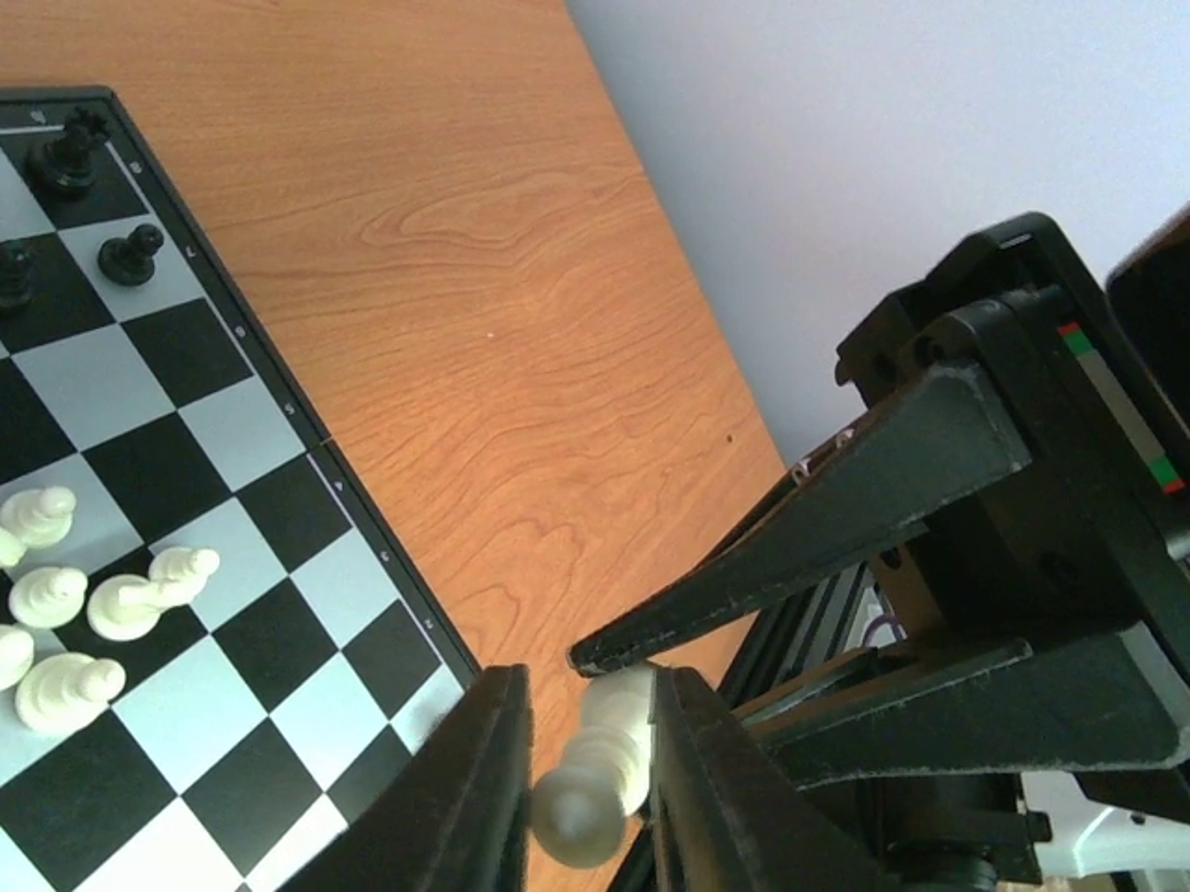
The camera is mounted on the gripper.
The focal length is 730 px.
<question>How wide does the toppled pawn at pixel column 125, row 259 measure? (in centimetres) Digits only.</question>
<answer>1.7</answer>
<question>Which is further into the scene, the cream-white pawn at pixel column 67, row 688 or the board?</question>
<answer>board</answer>
